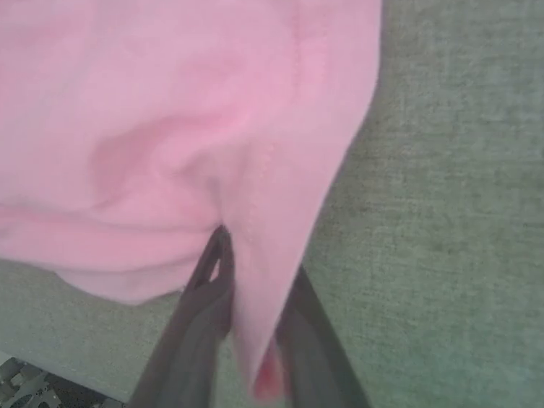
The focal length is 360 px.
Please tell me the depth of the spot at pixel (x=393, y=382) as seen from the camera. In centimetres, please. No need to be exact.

11

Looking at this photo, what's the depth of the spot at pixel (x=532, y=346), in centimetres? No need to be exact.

10

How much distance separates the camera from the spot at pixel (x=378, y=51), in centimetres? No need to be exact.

10

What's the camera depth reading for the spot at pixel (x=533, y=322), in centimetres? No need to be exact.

10

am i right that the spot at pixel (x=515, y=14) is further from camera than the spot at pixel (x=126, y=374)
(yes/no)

no

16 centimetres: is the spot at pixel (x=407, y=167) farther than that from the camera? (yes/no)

no

